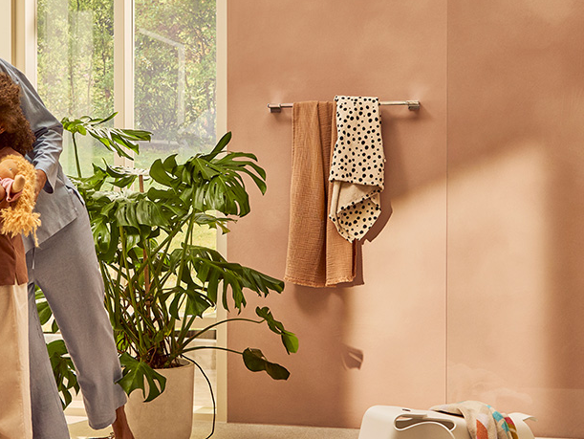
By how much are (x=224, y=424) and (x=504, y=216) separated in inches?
57.9

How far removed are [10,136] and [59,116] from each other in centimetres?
158

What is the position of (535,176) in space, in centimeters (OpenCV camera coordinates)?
(67, -12, 258)

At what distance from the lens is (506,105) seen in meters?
2.61

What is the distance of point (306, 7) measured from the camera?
3415 mm

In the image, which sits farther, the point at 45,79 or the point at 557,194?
the point at 45,79

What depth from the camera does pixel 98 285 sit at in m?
2.53

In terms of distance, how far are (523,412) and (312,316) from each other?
1016 mm

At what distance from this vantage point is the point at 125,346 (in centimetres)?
311

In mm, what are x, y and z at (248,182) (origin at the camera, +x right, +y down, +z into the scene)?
(-168, -142, 3486)

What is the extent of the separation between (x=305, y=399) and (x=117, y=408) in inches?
38.6

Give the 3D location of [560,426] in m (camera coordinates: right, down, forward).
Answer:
(0.75, 0.58, 2.63)

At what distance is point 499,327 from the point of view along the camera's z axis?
264 centimetres

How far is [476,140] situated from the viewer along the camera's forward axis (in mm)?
2657

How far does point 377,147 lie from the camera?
129 inches

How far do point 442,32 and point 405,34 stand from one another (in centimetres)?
13

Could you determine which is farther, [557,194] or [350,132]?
[350,132]

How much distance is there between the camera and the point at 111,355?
2600 mm

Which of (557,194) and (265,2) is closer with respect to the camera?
(557,194)

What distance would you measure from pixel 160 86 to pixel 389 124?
37.7 inches

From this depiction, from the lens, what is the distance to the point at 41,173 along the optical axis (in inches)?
87.5
